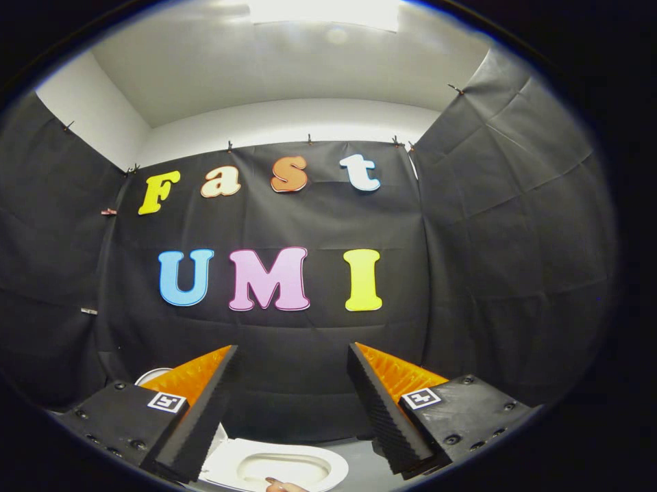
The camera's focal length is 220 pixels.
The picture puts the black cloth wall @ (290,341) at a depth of 30.2 inches.
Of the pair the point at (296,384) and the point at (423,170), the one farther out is the point at (423,170).
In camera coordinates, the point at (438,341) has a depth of 29.8 inches.
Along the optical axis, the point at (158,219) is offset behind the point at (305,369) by 9.5 inches.
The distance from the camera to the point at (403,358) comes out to 30.1 inches.
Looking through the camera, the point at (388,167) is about 44.2 inches away.
